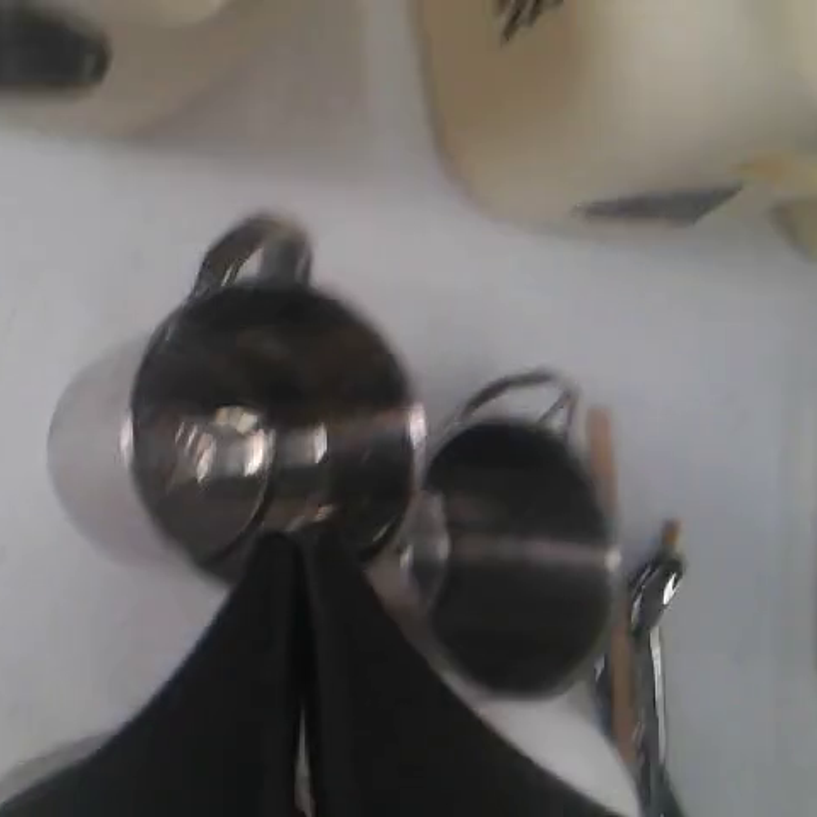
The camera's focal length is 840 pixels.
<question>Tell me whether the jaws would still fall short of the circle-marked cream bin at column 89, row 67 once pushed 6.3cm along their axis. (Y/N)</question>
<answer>Y</answer>
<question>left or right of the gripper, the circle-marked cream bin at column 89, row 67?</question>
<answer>left</answer>
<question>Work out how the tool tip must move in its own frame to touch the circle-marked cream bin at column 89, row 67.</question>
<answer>5.6cm to the left; 6.9cm up; 14.2cm forward</answer>
